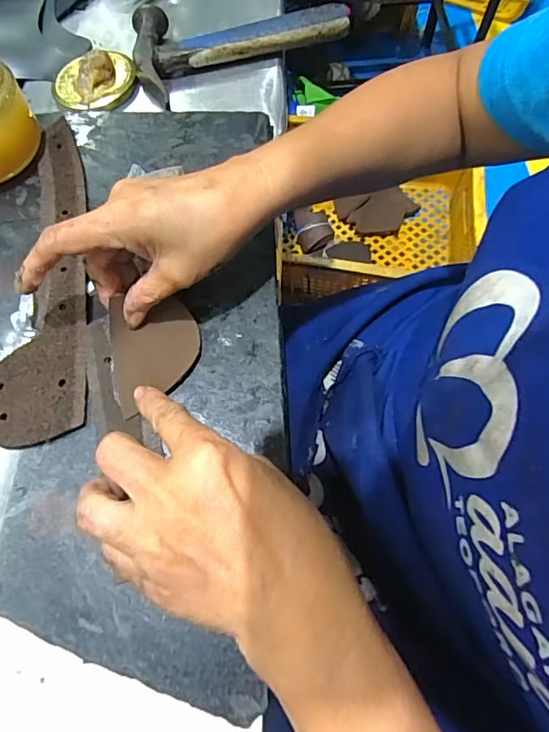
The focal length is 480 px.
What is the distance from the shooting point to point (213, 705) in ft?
0.81

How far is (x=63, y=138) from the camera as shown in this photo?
1.072 feet

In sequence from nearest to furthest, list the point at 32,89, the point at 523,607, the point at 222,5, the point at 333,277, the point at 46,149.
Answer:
the point at 523,607 → the point at 46,149 → the point at 32,89 → the point at 222,5 → the point at 333,277

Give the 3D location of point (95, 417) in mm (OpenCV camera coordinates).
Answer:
(-103, 25, 276)

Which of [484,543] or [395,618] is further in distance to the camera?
[395,618]

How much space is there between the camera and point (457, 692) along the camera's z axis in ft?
1.04

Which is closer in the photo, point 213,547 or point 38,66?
point 213,547

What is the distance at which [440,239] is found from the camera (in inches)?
40.38

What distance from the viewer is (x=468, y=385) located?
0.23m

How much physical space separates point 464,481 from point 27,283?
0.23 meters

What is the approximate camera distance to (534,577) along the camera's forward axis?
0.618ft

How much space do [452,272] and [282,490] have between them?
282mm

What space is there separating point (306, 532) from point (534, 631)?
0.257ft

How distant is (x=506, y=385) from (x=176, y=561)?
0.14 metres

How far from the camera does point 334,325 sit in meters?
0.41

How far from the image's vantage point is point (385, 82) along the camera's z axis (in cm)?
29.6

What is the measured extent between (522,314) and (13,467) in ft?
0.85

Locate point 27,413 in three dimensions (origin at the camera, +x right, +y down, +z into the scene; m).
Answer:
(-0.140, 0.023, 0.270)

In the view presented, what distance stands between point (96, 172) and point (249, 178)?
0.15 metres

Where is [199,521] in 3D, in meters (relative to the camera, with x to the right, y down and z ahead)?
(-0.032, 0.057, 0.209)

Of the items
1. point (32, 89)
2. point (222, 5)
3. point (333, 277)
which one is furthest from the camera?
point (333, 277)

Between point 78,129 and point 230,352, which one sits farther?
point 78,129

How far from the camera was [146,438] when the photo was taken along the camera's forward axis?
27.3cm
